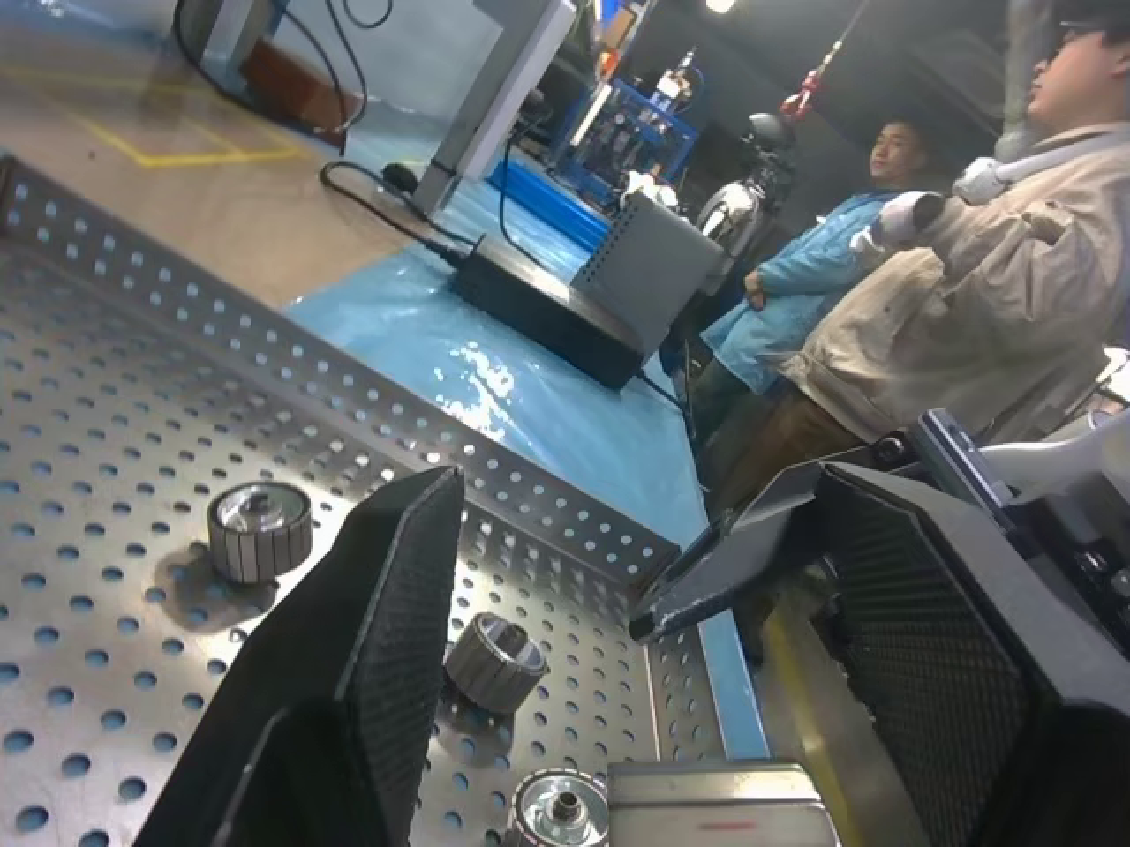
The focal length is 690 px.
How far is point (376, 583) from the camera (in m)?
0.07
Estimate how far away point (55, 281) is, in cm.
32.8
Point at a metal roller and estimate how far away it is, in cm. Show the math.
Location: (260, 533)
Edge pixels: (256, 482), (265, 581)
Size in pixels = sqrt((265 - 256)^2 + (581 - 482)^2) = 99 px
Physical size ≈ 3.6 cm
Depth = focal length * physical size / size in pixels = 690 * 3.6 / 99 = 25.1 cm
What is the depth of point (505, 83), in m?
0.78
